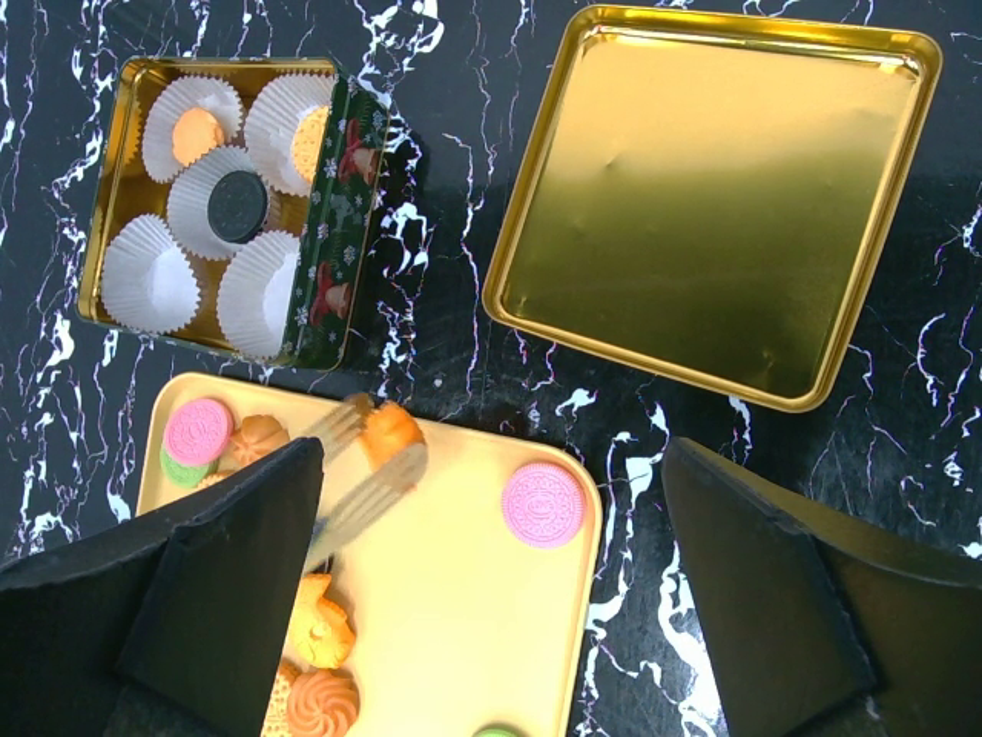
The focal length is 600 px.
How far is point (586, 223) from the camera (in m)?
0.317
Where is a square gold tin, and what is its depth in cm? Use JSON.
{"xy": [335, 208], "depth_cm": 33.1}
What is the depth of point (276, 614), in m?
0.119
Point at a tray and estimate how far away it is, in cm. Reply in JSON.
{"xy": [468, 614], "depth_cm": 32.7}
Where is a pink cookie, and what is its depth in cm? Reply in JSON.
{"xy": [543, 495], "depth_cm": 30.9}
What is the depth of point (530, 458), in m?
0.319
